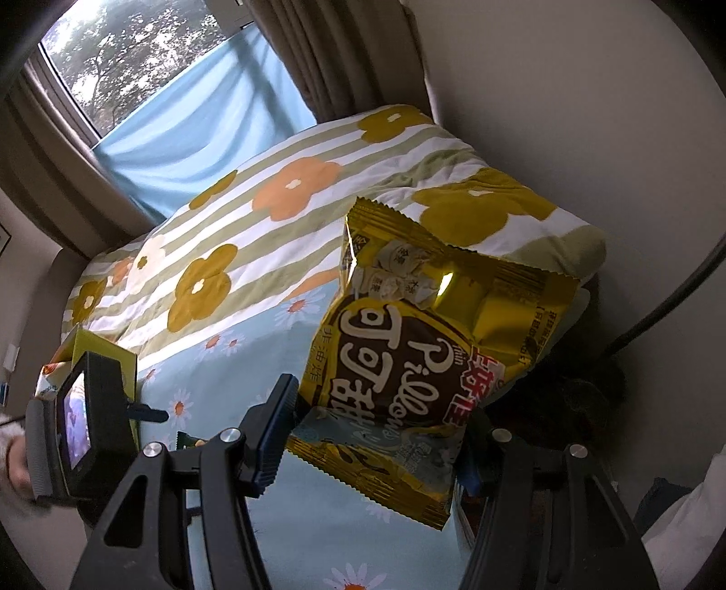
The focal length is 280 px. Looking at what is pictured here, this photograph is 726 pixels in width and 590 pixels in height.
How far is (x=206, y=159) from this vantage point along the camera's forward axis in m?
1.092

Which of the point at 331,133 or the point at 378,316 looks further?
the point at 331,133

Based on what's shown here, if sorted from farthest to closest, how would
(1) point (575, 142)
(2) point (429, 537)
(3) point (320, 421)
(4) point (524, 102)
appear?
(4) point (524, 102)
(1) point (575, 142)
(2) point (429, 537)
(3) point (320, 421)

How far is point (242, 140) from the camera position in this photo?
108.6 cm

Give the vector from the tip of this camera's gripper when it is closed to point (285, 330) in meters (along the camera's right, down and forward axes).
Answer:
(-0.082, -0.016, 0.150)

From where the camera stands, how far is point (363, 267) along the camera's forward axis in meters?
0.090

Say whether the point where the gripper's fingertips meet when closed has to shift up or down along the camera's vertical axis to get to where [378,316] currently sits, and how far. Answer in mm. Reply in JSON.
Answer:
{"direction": "up", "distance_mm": 35}

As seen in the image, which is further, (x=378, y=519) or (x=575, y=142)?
(x=575, y=142)

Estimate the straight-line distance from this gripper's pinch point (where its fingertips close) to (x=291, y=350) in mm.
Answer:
153

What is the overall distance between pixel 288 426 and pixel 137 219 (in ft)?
5.575

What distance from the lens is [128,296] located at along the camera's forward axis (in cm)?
82.8

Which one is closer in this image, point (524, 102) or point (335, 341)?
point (335, 341)

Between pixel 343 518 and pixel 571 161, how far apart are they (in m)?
0.704

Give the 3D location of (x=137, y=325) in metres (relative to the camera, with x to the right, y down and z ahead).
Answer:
(-0.793, 0.052, 0.739)

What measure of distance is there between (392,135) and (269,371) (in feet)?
2.521

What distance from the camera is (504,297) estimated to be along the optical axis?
0.079 m

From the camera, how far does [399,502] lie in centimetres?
9.3

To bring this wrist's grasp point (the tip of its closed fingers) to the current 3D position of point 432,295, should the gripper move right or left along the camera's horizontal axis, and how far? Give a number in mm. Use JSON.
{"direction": "right", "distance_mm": 19}

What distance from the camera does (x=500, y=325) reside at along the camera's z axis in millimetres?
79

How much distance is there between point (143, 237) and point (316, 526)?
1.604 metres

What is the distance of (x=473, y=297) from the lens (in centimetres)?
7.9

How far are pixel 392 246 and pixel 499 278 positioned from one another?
36 mm

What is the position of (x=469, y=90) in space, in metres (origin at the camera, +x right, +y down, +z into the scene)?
(0.330, -0.688, 0.620)

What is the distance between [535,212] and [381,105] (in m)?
0.963

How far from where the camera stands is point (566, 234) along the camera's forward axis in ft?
1.065

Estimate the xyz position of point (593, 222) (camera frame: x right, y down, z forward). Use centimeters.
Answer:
(49.4, -18.9, 42.3)

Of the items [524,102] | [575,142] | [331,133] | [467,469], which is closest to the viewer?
[467,469]
